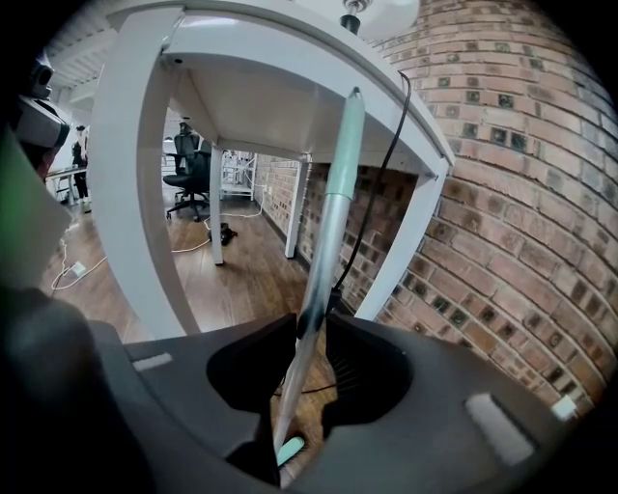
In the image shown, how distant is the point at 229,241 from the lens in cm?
114.0

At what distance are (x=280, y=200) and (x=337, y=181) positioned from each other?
1.356m

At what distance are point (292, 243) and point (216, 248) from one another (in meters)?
0.510

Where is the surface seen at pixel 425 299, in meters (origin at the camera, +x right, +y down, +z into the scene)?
(0.355, 0.173, 0.368)

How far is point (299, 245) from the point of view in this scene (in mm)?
1056

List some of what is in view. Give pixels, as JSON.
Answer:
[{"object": "white table", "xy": [290, 87]}]

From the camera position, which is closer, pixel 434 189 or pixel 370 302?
pixel 434 189

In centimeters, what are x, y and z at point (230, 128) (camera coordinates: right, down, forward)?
(-27.9, -39.8, 38.3)

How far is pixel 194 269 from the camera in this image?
2.463ft

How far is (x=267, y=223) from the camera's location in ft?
5.558

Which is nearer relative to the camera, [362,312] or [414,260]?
[414,260]

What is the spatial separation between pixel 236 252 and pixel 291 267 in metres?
0.438

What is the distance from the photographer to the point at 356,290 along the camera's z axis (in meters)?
0.618

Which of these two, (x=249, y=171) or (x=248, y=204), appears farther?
(x=249, y=171)

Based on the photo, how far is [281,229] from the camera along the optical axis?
1365 millimetres

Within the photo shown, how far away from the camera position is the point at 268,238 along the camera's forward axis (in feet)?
4.381

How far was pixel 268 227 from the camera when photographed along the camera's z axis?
160.1cm

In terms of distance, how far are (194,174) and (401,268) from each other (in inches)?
75.65
